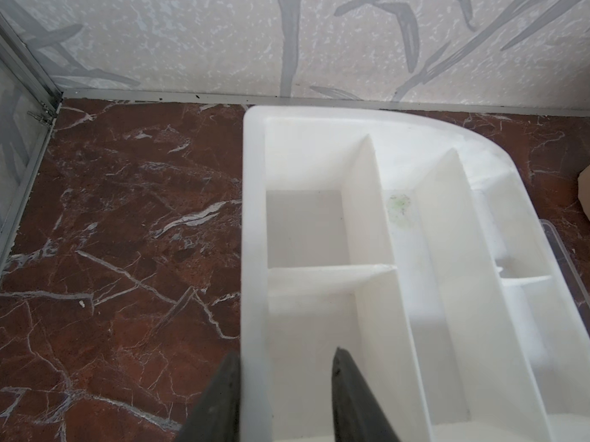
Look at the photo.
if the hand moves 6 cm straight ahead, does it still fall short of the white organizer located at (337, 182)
Yes
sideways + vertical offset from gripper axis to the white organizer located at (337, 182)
Right: 1.2 in, up: 0.8 in
